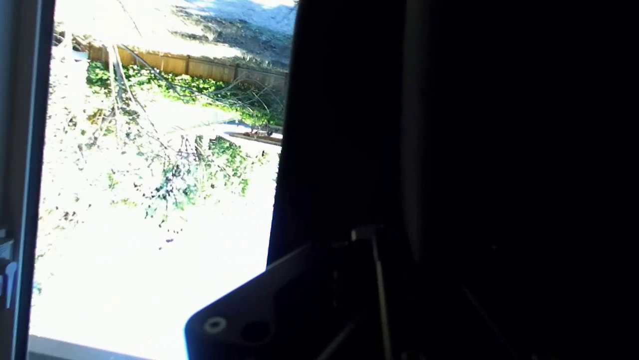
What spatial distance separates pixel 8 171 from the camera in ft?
1.04

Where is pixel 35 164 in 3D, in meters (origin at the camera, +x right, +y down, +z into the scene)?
(-0.257, -0.015, 0.330)

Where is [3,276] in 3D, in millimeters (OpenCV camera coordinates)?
(-266, 79, 307)

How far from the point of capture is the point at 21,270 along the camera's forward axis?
1.094ft

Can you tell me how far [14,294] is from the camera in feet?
1.08

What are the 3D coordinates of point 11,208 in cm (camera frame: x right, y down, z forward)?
(-27.0, 2.3, 31.9)

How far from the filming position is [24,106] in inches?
12.28

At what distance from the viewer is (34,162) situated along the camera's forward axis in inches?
12.90

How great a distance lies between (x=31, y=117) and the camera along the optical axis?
12.32 inches

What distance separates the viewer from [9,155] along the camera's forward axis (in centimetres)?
31.6

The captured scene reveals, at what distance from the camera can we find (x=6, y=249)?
0.31 meters

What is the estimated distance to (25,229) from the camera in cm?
32.9
